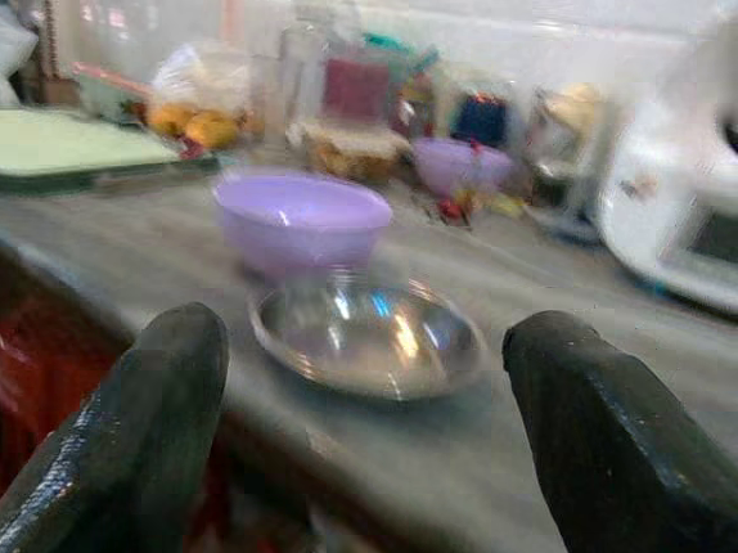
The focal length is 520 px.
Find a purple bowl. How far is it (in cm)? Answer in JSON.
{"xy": [322, 230], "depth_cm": 35.8}
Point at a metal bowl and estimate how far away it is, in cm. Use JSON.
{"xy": [356, 333], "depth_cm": 34.5}
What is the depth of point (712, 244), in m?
0.485
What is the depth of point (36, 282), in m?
0.415
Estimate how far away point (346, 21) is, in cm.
93.6
